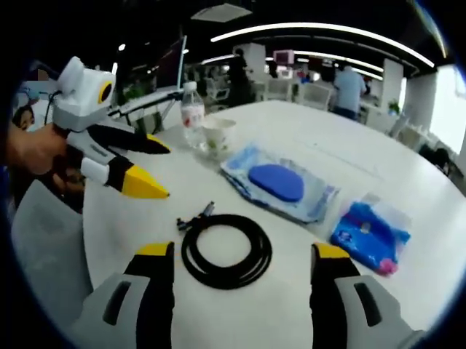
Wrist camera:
Question: The smaller blue bag at [362, 233] is fixed in place. Closer to the camera or farther from it: which way does the cup at [219, 130] have to go to reach it?
[A] farther [B] closer
Answer: [B]

Question: Is the width of the cup at [219, 130] larger than 120 mm?
[A] Yes [B] No
Answer: [B]

Question: To get to the cup at [219, 130] in this view, which way must the smaller blue bag at [362, 233] slide, left or right?
[A] right [B] left
Answer: [B]

Question: Down or up: in the picture, where is the cup at [219, 130] compared with the smaller blue bag at [362, 233]?
[A] up [B] down
Answer: [A]

